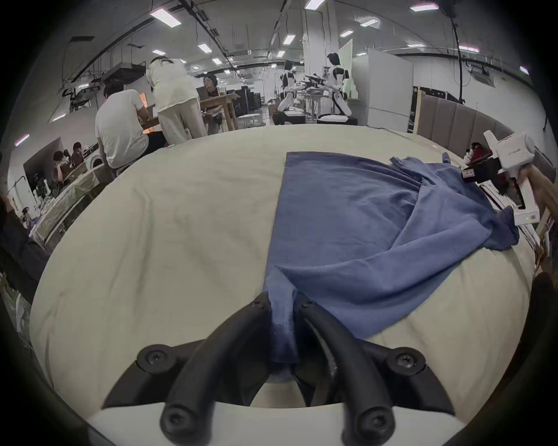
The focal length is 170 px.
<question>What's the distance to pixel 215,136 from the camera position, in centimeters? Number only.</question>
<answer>74.6</answer>
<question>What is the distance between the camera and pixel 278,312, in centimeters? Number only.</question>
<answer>9.2</answer>
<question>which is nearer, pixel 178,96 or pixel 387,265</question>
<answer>pixel 387,265</answer>
